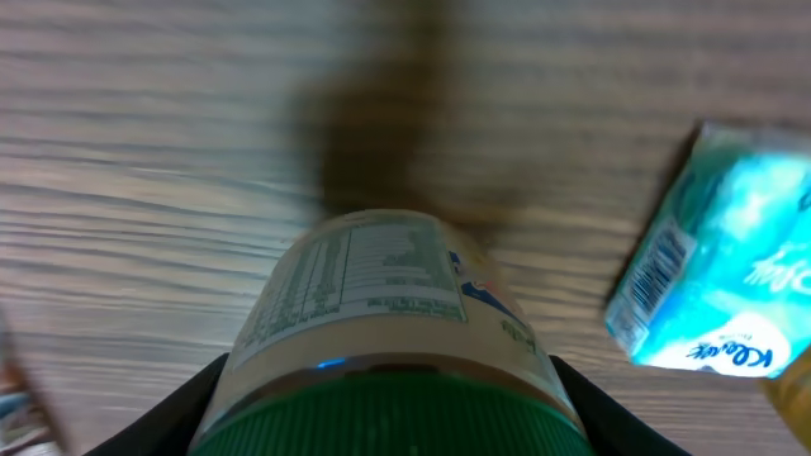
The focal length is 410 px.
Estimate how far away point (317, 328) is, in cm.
7.0
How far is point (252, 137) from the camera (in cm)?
11.9
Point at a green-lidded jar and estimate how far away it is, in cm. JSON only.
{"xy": [389, 362], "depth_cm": 6.1}
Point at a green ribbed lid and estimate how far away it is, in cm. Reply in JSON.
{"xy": [375, 413], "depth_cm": 5.4}
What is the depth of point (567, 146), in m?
0.121
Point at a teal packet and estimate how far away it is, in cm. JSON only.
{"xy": [707, 312], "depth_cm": 11.8}
